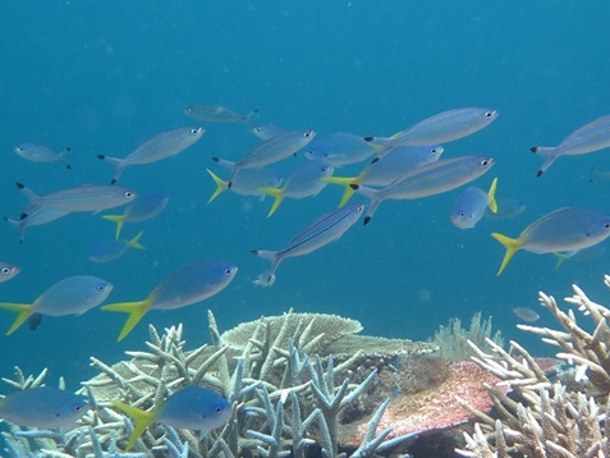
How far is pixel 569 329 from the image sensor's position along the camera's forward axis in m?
3.29

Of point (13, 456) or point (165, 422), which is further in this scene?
point (13, 456)

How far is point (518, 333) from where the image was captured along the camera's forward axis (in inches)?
1034

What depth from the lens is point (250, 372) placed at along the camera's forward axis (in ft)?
15.0

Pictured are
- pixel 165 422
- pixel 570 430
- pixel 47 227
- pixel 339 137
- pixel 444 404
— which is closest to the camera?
pixel 570 430

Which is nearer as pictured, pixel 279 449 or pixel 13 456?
pixel 279 449

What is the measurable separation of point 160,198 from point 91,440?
142 inches

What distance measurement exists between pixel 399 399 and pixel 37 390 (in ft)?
8.21

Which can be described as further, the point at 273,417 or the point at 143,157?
the point at 143,157

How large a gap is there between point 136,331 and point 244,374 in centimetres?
3059

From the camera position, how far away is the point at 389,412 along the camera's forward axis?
4.23 metres

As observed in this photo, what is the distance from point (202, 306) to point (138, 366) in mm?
32285

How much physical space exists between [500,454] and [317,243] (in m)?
2.41

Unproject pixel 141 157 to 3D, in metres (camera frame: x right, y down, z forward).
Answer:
(-1.87, -0.81, 6.97)

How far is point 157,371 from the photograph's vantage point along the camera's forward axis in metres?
4.75

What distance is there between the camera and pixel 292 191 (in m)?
5.88

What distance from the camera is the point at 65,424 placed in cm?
384

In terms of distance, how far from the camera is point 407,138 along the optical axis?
5.48 m

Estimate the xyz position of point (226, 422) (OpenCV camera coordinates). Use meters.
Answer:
(-0.50, 1.25, 3.85)

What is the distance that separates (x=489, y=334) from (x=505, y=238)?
3114 millimetres

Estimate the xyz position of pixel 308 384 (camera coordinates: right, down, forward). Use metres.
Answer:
(0.03, 1.01, 3.85)

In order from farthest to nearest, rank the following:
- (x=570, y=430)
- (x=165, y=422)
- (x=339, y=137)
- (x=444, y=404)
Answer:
(x=339, y=137)
(x=444, y=404)
(x=165, y=422)
(x=570, y=430)

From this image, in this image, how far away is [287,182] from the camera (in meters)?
5.90
